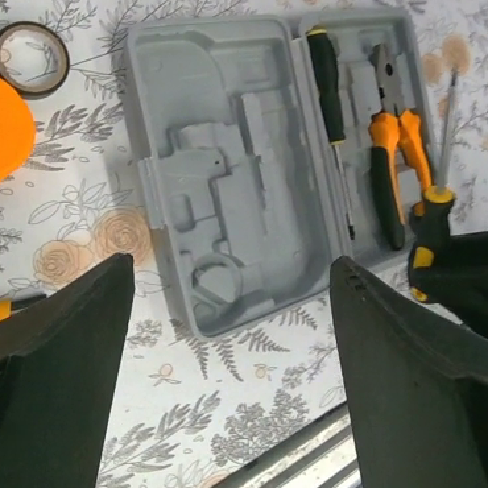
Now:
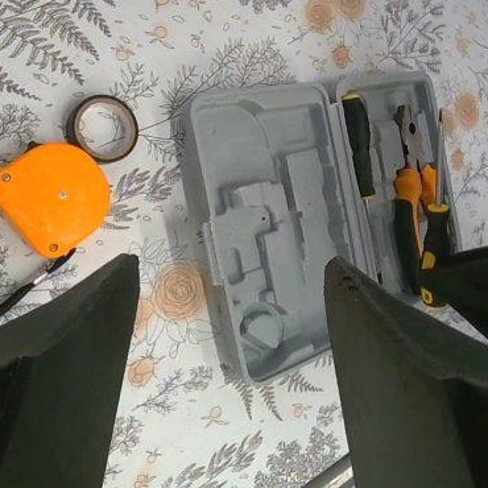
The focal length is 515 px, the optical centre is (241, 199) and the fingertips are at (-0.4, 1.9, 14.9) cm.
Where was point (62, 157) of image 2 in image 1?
out of view
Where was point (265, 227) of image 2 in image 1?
[219, 171]
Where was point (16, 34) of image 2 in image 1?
out of view
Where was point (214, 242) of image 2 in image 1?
[156, 184]
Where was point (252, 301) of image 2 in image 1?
[205, 252]
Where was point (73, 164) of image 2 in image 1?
out of view
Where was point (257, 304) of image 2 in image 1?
[211, 255]
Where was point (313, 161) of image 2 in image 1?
[275, 102]
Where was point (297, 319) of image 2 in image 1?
[258, 273]
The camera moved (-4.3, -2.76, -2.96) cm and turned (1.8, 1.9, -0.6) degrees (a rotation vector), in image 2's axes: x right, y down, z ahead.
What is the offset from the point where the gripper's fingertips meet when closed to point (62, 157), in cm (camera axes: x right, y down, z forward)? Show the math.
In image 1: out of view, so can't triangulate
Depth ≈ 28.9 cm
Right of the camera = (x - centre x) × depth / focal length = (62 - 241) × 28.9 / 515 = -10.0 cm
Down from the camera = (y - centre y) × depth / focal length = (157 - 199) × 28.9 / 515 = -2.4 cm
From the fingertips = (right, down, depth) - fingertips = (-10.0, -2.4, 28.9) - (-0.4, 1.9, 14.9) = (-9.6, -4.3, 14.0) cm
Would closing now pinch that exact spot? no
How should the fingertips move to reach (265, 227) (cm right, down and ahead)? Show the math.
In image 1: (219, 171)
Lens distortion: small
Without the rotation = (219, 171) rotated by (-1.8, -1.9, 0.6) degrees = (202, 187)
Shift in x = 202 - 265 = -63 px
Pixels from centre = 202 - 241 = -39 px
Depth = (focal length × move right - pixels from centre × move ahead) / shift = (515 × (-4.3) - (-39) × (-2.96)) / (-63) = (-2214.5 - 115.44) / (-63) = -2329.94 / (-63) = 37.0 cm
Right of the camera = (x - centre x) × depth / focal length = (265 - 241) × 37.0 / 515 = 1.7 cm
Down from the camera = (y - centre y) × depth / focal length = (227 - 199) × 37.0 / 515 = 2.0 cm
From the fingertips = (right, down, depth) - fingertips = (1.7, 2.0, 37.0) - (-0.4, 1.9, 14.9) = (2.1, 0.1, 22.1) cm
Would closing now pinch that exact spot? no
